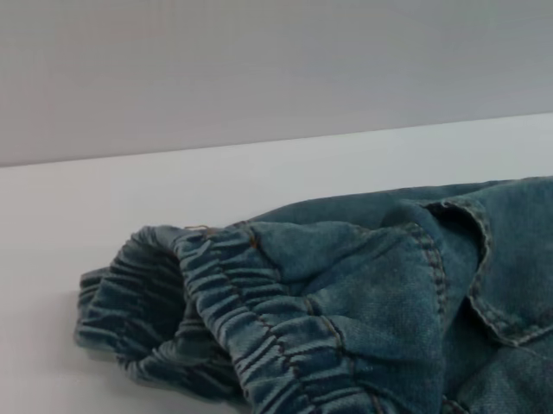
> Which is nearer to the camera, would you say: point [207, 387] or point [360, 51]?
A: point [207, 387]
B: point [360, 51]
A
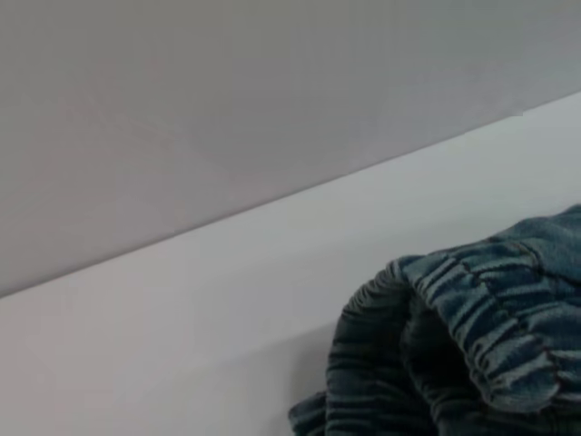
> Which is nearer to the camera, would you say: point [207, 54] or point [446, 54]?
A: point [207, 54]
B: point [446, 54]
A
